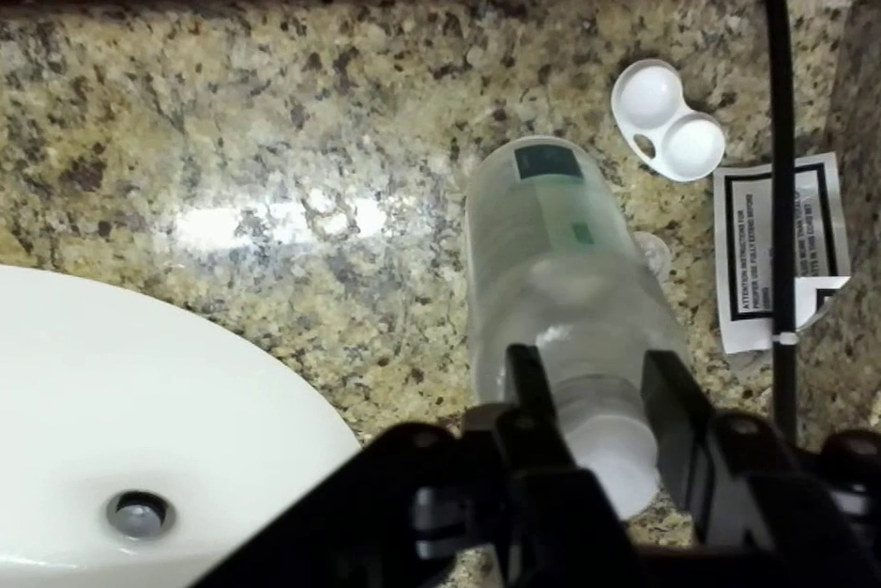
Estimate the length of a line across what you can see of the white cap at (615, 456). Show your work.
Physical size ≈ 3.3 cm
Opposite edges: (587, 378), (636, 513)
Apparent size = √((636 − 587)² + (513 − 378)²) = 144 px
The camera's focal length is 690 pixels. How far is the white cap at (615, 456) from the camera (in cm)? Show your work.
Depth = focal length × physical size / apparent size = 690 × 3.3 / 144 = 15.8 cm
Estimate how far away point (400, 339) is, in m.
0.356
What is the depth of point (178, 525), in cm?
41.2
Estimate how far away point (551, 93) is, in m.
0.304
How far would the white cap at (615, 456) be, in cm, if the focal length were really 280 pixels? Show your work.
Depth = focal length × physical size / apparent size = 280 × 3.3 / 144 = 6.4 cm
